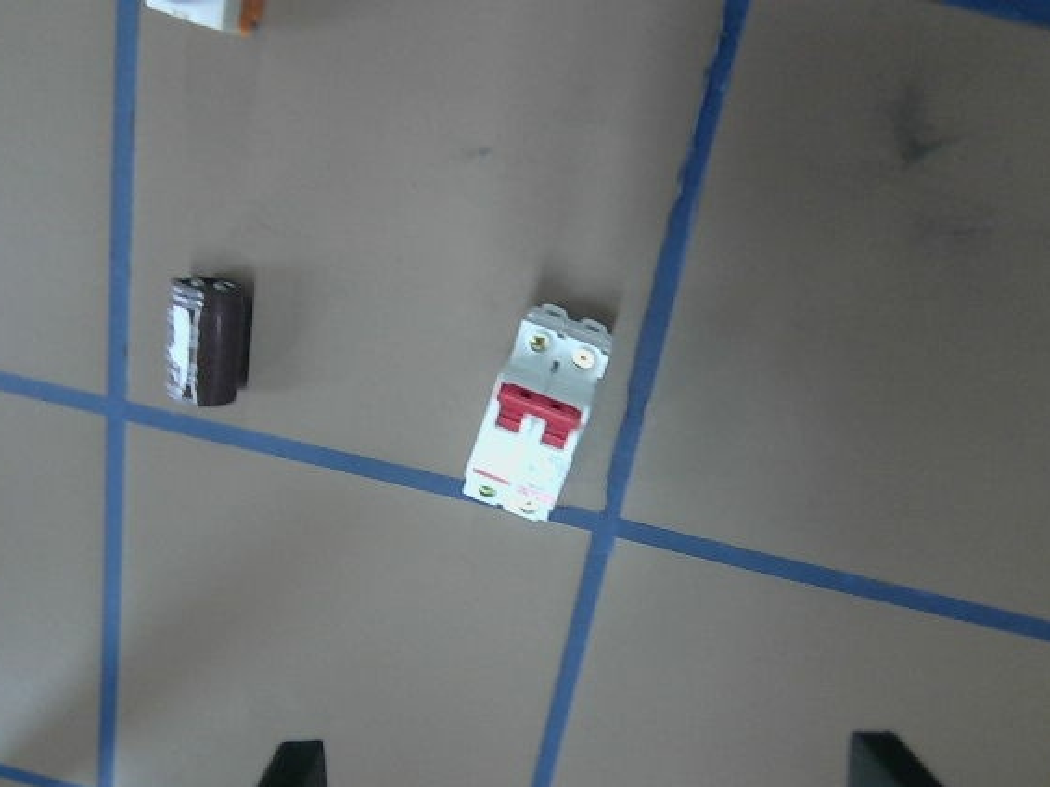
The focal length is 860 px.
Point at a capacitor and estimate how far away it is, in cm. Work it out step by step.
Location: (208, 307)
Edge pixels: (205, 405), (211, 279)
Span in the image = √((211 - 205)² + (405 - 279)²) = 126 px
Actual span ≈ 5.4 cm
Distance = focal length · actual span / span in the image = 860 · 5.4 / 126 = 36.9 cm
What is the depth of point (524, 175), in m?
0.347
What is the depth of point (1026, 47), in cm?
30.9
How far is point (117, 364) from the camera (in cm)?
39.9
